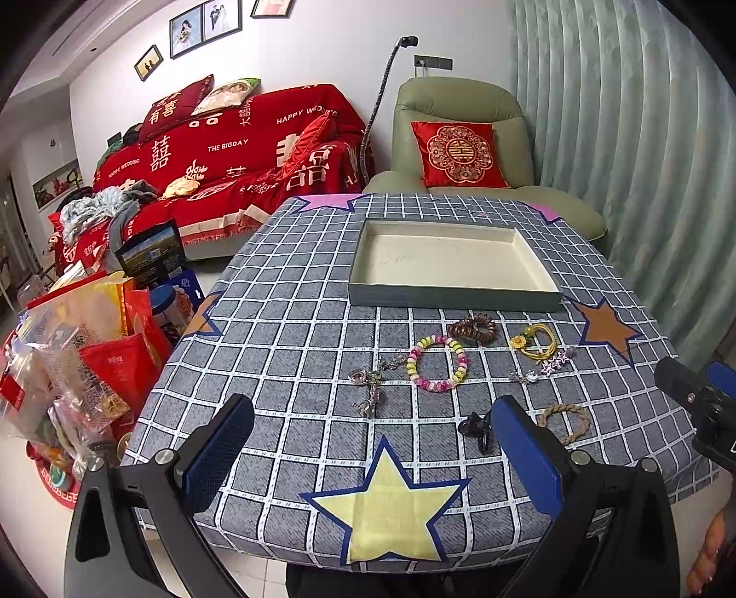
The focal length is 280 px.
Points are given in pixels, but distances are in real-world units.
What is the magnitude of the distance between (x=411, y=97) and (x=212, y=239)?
1.258 m

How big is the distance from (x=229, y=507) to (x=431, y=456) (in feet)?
0.581

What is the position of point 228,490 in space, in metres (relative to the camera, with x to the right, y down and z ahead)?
(-0.121, 0.149, 0.185)

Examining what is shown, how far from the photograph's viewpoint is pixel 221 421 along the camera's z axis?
82 millimetres

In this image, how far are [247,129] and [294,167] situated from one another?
0.726 metres

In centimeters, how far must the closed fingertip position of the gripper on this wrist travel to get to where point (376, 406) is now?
13.6

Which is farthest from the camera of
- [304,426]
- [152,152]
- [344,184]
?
[152,152]

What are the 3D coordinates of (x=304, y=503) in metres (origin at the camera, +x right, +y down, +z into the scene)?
(-0.053, 0.148, 0.183)

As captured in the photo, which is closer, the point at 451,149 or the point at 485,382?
the point at 485,382

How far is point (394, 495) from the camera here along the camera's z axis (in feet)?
0.623

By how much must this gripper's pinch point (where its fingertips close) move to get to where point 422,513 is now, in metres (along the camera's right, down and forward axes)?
(0.040, 0.117, 0.045)

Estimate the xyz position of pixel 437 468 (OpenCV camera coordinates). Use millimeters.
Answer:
(55, 127, 205)

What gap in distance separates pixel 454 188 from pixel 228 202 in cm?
102.0

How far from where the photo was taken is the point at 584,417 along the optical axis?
0.217m

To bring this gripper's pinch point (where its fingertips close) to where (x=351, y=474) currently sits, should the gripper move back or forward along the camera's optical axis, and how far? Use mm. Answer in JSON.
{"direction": "forward", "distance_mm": 75}

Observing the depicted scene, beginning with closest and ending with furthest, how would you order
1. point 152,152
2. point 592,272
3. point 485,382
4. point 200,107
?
point 485,382 < point 592,272 < point 200,107 < point 152,152

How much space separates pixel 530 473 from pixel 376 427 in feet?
0.603

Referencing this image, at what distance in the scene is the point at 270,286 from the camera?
15.97 inches

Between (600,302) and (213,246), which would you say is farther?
(213,246)

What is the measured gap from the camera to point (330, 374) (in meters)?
0.285

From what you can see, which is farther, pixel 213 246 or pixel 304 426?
pixel 213 246

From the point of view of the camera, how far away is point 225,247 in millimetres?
1255

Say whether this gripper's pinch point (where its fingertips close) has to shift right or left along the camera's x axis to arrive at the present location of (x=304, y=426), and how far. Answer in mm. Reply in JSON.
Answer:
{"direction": "left", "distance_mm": 60}

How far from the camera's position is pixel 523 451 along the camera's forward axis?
75mm

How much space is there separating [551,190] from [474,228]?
92.7 cm

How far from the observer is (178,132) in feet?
4.422

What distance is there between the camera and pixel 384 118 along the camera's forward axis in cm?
150.5
